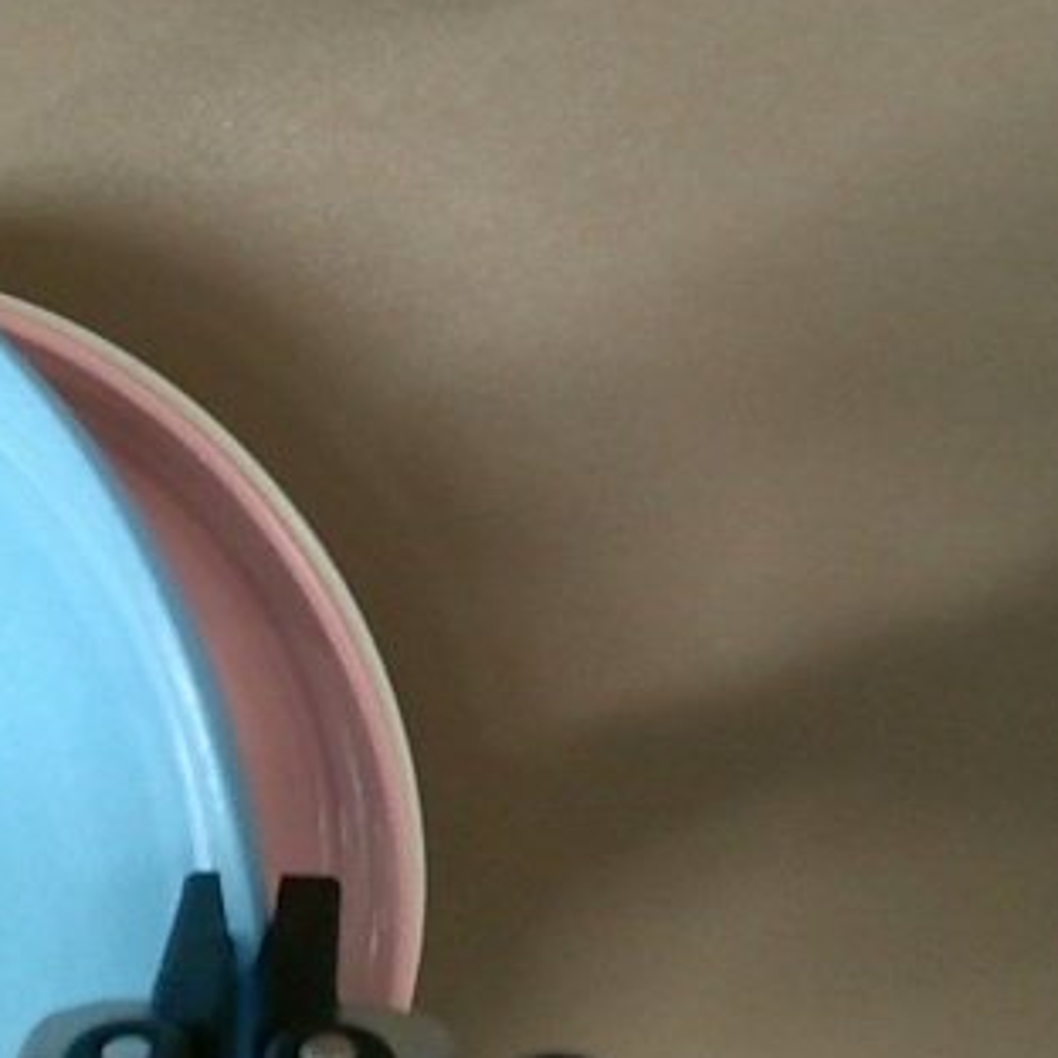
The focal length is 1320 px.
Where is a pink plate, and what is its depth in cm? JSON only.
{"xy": [323, 679], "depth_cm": 21.4}
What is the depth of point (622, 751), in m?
0.226
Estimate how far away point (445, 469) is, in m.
0.226
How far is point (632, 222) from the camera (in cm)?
21.3
